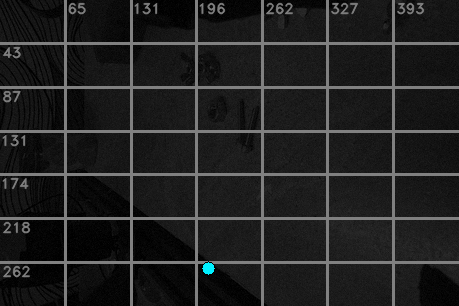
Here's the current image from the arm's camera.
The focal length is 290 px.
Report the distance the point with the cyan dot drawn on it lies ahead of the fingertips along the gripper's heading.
Around 14 cm forward.

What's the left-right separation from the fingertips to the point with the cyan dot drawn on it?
Looks like 6 cm to the left.

